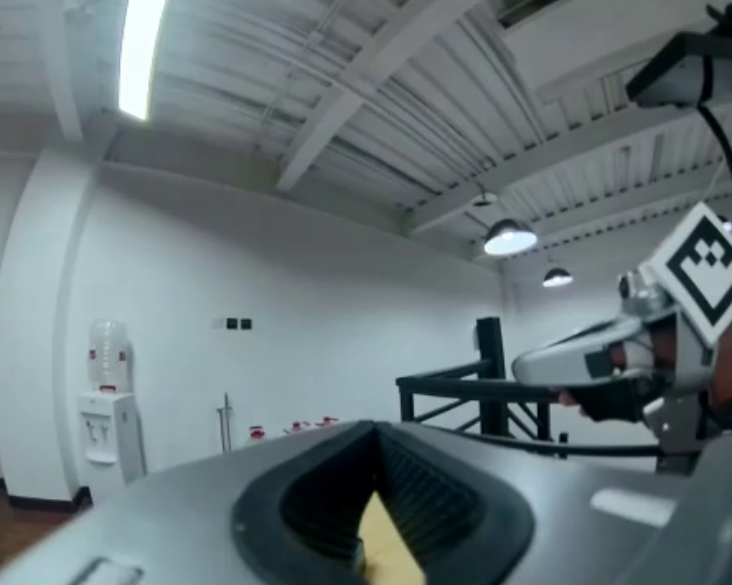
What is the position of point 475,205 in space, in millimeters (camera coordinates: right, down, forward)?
(1043, -845, 2201)

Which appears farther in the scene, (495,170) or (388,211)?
(388,211)

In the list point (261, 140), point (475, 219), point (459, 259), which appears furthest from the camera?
point (459, 259)

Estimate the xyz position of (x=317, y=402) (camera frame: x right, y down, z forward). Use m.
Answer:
(-0.434, 0.981, 2.051)

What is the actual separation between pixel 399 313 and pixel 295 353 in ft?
4.524

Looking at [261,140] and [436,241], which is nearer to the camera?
[261,140]

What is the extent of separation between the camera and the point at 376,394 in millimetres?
2474

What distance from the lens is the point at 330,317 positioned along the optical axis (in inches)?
92.08

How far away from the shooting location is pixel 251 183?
2.006m

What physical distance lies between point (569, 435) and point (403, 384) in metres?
4.752

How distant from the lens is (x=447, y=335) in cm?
351.8

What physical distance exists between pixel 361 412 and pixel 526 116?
3131 millimetres

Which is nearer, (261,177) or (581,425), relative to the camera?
(261,177)

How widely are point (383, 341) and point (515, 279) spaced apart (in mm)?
4226

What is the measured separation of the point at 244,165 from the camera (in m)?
1.992

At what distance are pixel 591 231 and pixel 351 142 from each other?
4.799 metres

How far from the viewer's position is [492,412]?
60.85 inches

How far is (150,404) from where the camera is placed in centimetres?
127.3

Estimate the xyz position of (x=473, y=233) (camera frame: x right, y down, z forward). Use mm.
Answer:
(1867, -1046, 4059)

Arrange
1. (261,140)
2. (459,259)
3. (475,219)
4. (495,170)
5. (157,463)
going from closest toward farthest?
1. (157,463)
2. (261,140)
3. (495,170)
4. (475,219)
5. (459,259)

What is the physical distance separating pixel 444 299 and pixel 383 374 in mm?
1643

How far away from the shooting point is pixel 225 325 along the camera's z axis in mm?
1733

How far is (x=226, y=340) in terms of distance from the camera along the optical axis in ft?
5.643
